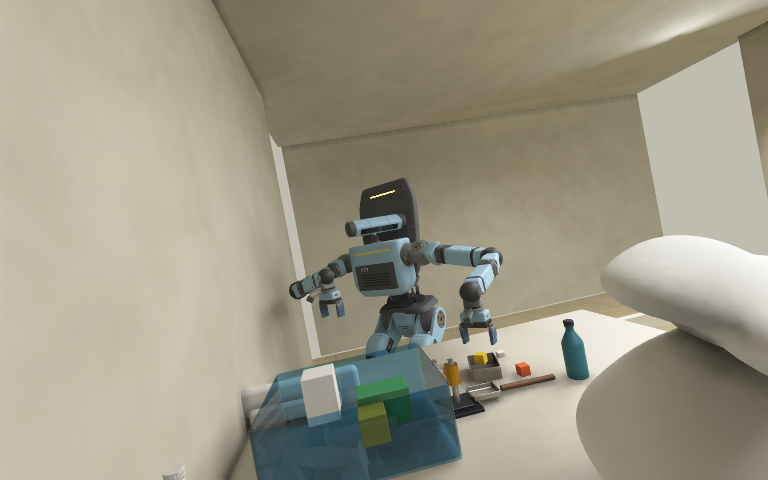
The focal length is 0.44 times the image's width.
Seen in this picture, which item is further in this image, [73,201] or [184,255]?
[184,255]

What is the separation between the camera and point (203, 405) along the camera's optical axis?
885 millimetres

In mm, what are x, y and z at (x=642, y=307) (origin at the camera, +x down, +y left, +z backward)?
(74, -282, -382)

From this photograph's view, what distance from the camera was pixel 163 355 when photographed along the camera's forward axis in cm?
74.8

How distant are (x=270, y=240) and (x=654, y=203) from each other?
5.437 metres

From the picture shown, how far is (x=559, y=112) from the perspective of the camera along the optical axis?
487.6 centimetres

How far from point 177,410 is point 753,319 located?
96.1cm

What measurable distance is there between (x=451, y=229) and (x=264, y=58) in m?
3.034

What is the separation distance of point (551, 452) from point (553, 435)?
6.6 cm

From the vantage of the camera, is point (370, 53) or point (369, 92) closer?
point (370, 53)

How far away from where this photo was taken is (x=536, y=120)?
483.2cm

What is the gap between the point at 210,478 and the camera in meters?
0.851

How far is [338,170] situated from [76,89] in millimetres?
3900

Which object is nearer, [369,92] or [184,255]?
[184,255]

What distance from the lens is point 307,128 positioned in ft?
12.889

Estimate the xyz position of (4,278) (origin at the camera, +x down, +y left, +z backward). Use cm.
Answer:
(4.7, 46.8, -43.2)

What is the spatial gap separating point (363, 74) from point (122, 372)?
2819 millimetres

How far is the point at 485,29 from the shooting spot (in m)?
2.573

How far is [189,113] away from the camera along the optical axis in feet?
3.861

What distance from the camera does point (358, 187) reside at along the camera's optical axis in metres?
4.510

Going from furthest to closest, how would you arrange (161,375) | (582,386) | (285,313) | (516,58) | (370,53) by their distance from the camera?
(516,58) > (370,53) > (285,313) > (582,386) > (161,375)

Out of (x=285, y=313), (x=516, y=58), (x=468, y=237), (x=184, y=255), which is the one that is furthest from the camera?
(x=468, y=237)

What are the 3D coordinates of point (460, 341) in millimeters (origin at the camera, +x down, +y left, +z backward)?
(478, -360, -1650)
